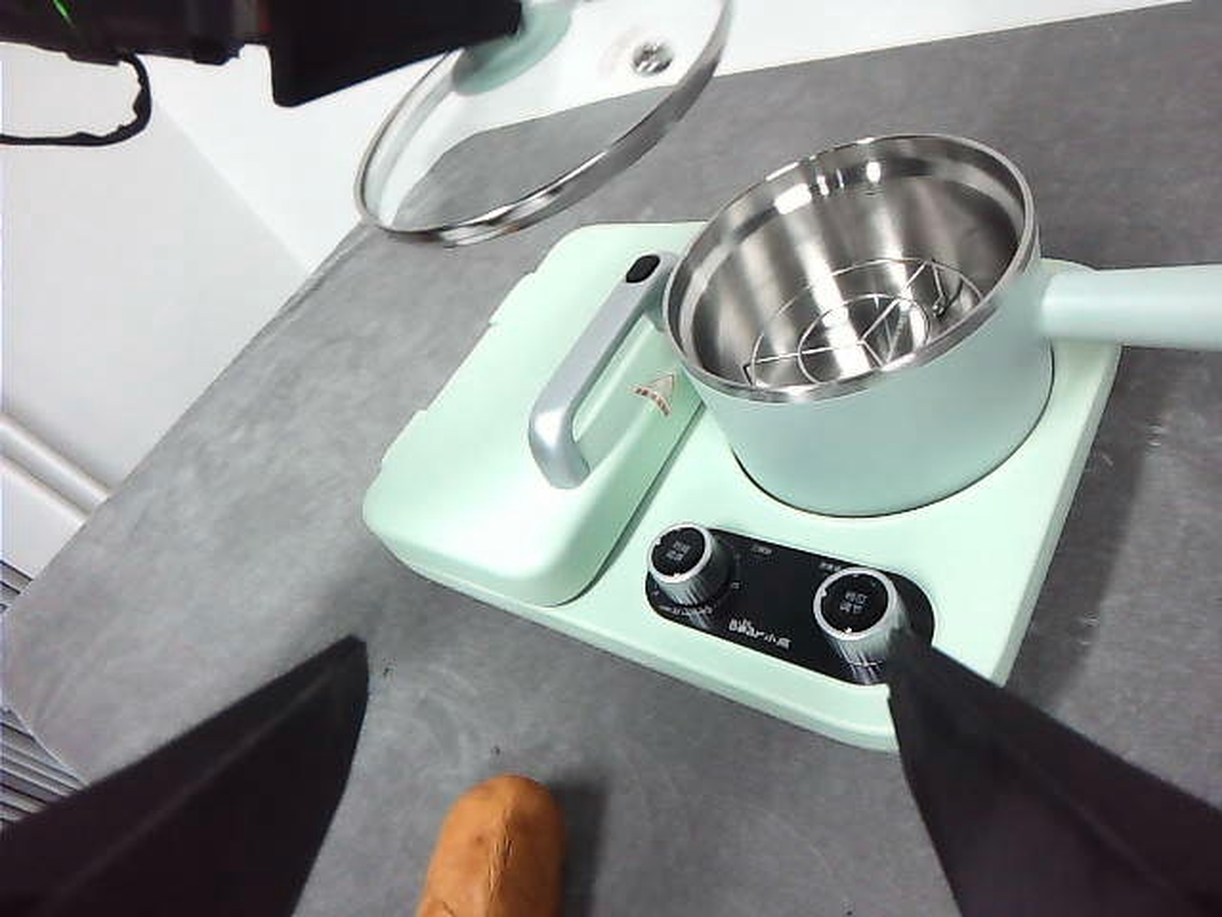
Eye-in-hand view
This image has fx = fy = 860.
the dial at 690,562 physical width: 4 centimetres
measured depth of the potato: 37 centimetres
